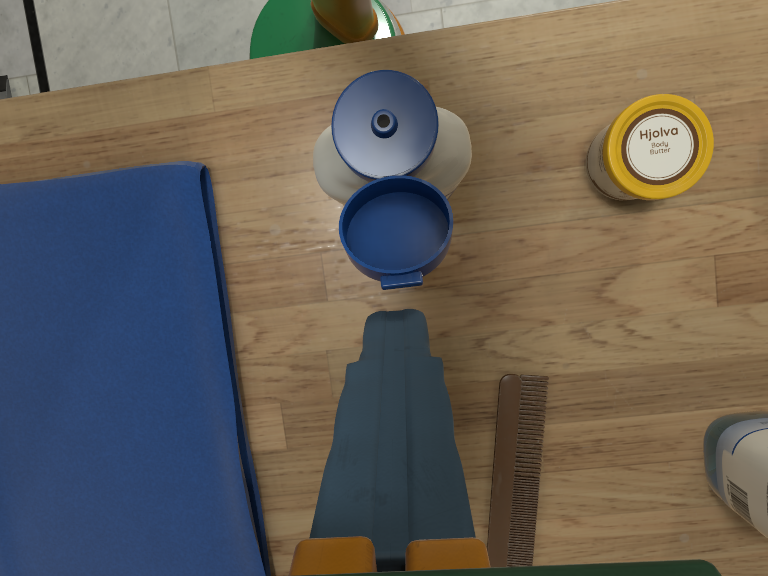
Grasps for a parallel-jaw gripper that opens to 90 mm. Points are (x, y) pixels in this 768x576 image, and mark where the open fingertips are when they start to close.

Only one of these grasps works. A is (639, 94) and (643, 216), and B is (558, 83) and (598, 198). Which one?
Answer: A

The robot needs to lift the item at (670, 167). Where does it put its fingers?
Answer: [[616, 98], [656, 212]]

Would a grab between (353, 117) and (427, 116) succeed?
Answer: No

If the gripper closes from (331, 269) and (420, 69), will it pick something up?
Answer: Yes

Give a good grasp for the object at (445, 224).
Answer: [[320, 192], [468, 176]]

